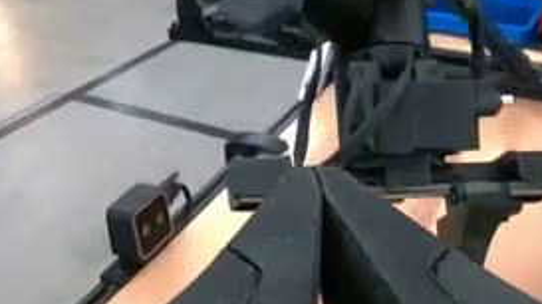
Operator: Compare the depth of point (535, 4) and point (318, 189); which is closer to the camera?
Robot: point (318, 189)
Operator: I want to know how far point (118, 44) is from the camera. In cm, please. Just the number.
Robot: 321.7
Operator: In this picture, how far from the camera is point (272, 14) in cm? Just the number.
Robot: 31.3
